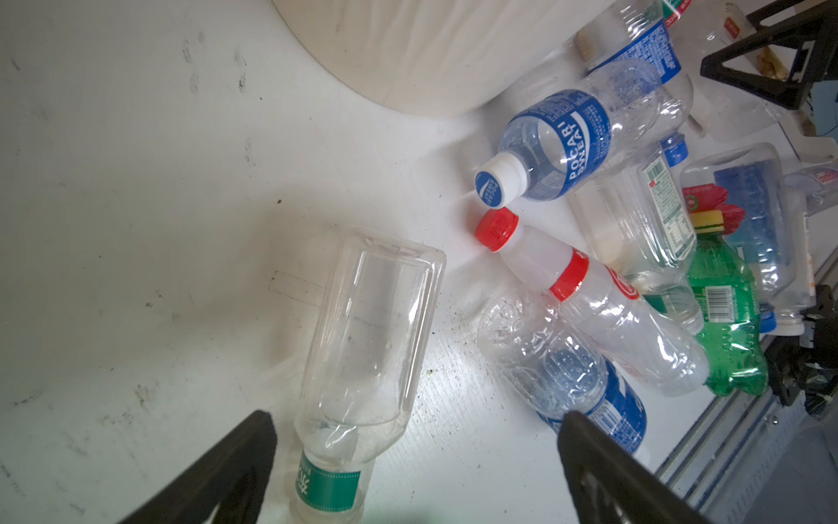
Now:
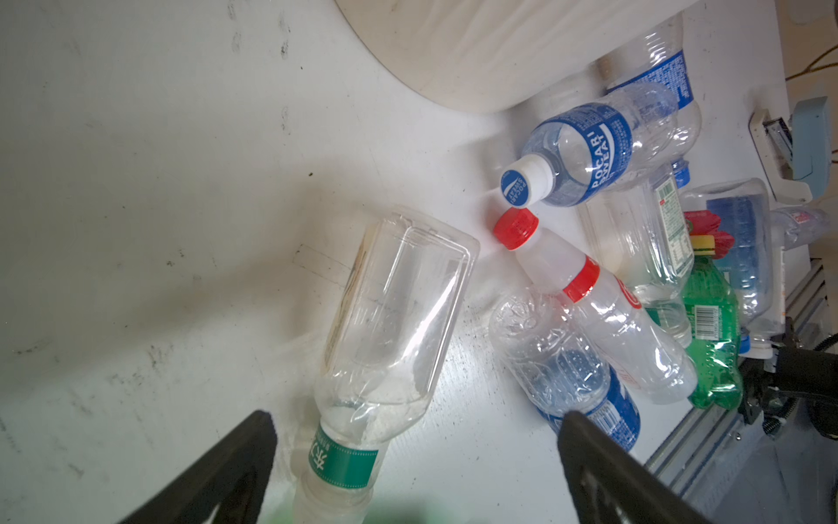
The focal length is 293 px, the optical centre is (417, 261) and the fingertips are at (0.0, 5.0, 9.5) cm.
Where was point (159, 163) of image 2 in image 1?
[129, 211]
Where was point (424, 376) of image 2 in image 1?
[402, 393]
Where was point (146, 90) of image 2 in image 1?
[112, 143]
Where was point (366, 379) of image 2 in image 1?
[351, 398]
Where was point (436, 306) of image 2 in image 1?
[407, 322]
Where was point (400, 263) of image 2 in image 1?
[364, 283]
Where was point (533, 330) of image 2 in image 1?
[519, 333]
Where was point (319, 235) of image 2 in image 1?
[293, 259]
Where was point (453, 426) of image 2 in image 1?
[450, 436]
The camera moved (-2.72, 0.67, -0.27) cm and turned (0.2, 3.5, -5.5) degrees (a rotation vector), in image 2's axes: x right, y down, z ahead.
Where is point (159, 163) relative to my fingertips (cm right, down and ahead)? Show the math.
Match in image 1: (129, 211)
Lens distortion: small
Corrected for the turn = (129, 211) rotated by (-0.2, -3.5, 5.5) degrees = (98, 179)
Parallax in x = 98 - 159 = -61 px
Pixels from centre = 98 - 417 = -319 px
Depth = (focal length * move right - pixels from centre * move ahead) / parallax = (293 * (-2.72) - (-319) * (-0.27)) / (-61) = (-796.96 - 86.13) / (-61) = -883.09 / (-61) = 14.5 cm
Right of the camera ~ -12.8 cm
Down from the camera ~ -4.6 cm
Offset = (right, down, depth) - fingertips = (-12.8, -4.6, 14.5) - (0.0, 5.0, 9.5) = (-12.8, -9.6, 5.0) cm
Is that point where the fingertips would close? no
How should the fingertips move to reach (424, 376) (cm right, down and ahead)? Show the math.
Match in image 1: (402, 393)
Lens distortion: small
Corrected for the turn = (402, 393) rotated by (-0.2, -3.5, 5.5) degrees = (371, 392)
Parallax in x = 371 - 424 = -53 px
Pixels from centre = 371 - 417 = -46 px
Depth = (focal length * move right - pixels from centre * move ahead) / parallax = (293 * (-2.72) - (-46) * (-0.27)) / (-53) = (-796.96 - 12.42) / (-53) = -809.38 / (-53) = 15.3 cm
Right of the camera ~ 0.4 cm
Down from the camera ~ 5.7 cm
Offset = (right, down, depth) - fingertips = (0.4, 5.7, 15.3) - (0.0, 5.0, 9.5) = (0.4, 0.7, 5.8) cm
Is that point where the fingertips would close? no
